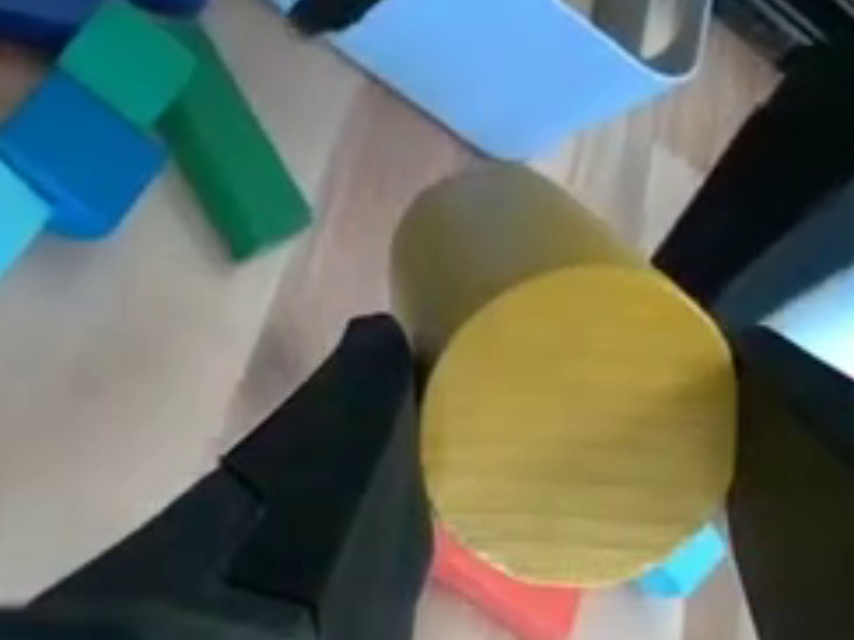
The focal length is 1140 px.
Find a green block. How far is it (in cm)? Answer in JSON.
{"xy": [124, 54], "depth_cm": 31.3}
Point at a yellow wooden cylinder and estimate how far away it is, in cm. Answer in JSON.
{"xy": [575, 431], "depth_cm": 9.7}
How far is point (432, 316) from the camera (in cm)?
10.3
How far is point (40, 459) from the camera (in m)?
0.282
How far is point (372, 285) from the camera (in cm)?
37.3
